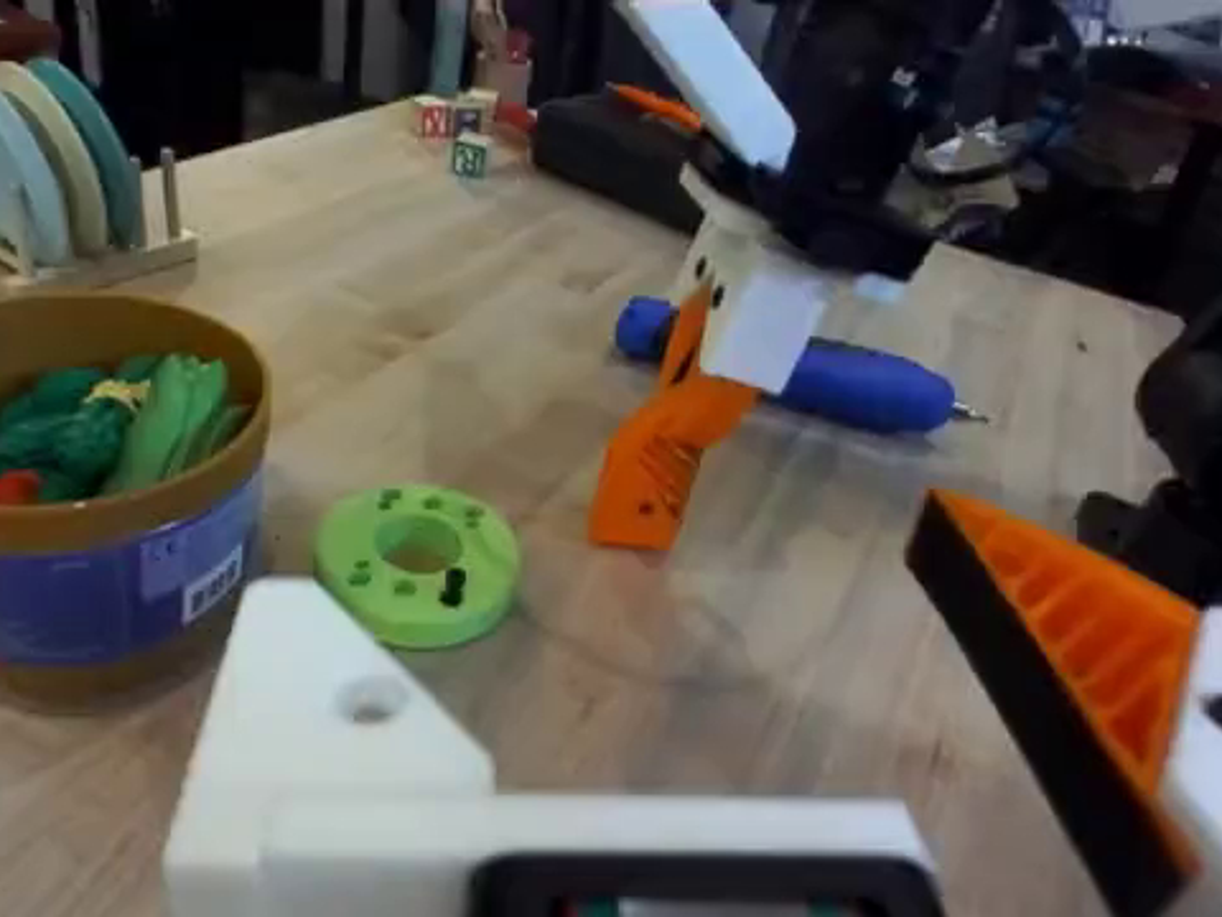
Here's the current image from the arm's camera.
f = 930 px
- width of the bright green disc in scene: 85 millimeters
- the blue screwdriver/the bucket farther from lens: the blue screwdriver
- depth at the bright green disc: 420 millimeters
